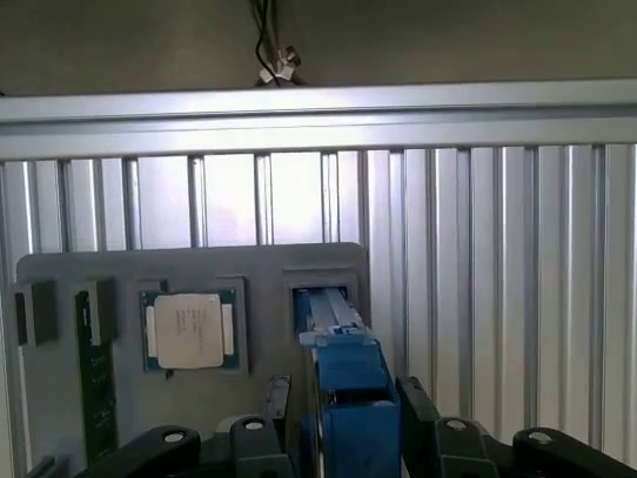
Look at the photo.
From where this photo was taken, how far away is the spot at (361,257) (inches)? 10.7
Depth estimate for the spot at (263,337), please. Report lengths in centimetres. 27.1
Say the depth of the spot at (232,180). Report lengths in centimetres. 27.4
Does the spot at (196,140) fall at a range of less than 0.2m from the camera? No.
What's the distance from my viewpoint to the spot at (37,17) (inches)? 42.4
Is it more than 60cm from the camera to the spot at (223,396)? No.
